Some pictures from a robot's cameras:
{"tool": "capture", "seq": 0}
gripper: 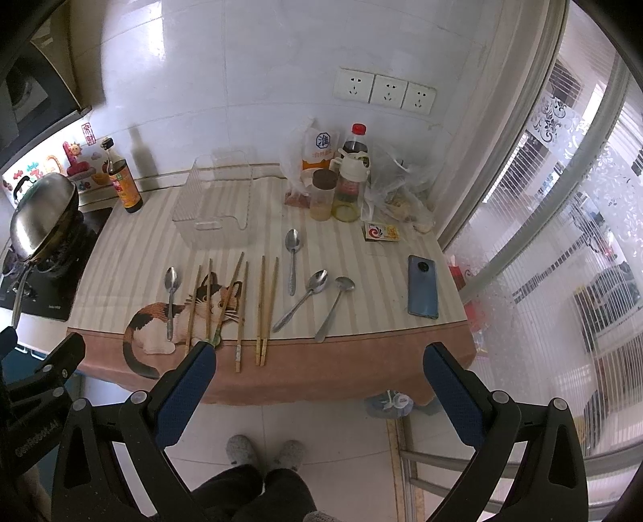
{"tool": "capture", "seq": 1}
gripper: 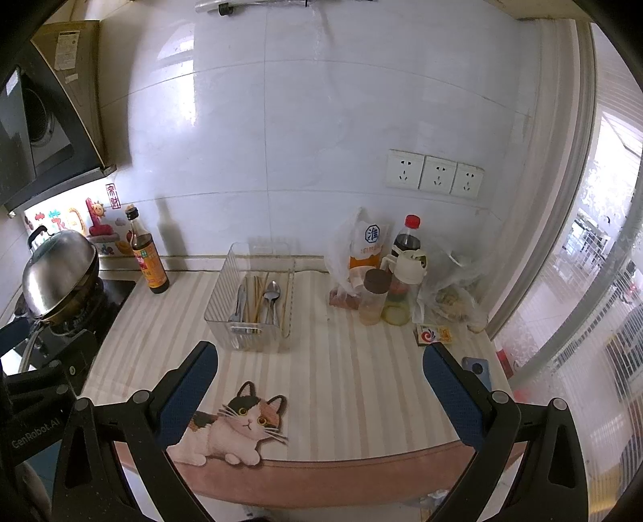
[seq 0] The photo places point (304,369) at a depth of 15.8 in.
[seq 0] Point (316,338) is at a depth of 17.1 in.
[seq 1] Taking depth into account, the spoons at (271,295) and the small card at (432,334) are 15.2 in apart.
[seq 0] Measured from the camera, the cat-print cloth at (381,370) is 16.3 in away.
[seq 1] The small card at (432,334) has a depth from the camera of 19.8 in.
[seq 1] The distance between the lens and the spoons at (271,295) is 22.8 in.
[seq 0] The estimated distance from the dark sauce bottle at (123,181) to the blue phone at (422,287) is 31.3 in.
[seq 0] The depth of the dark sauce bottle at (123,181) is 18.2 in.
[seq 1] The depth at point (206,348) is 3.8 in.
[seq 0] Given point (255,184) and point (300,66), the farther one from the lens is point (255,184).
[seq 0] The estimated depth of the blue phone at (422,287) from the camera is 20.2 in.
